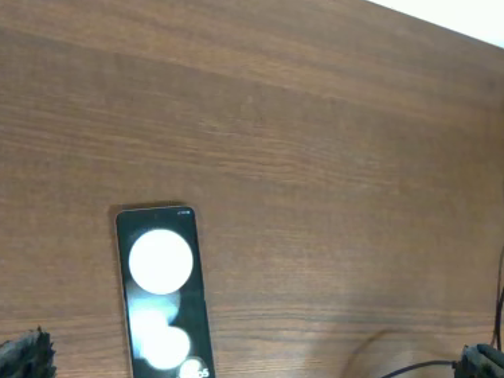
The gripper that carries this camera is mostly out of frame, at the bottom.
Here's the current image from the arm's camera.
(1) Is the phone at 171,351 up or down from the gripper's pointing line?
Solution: Down
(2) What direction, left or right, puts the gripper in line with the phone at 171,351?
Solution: Left
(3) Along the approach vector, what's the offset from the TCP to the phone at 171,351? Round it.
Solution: Approx. 22 centimeters
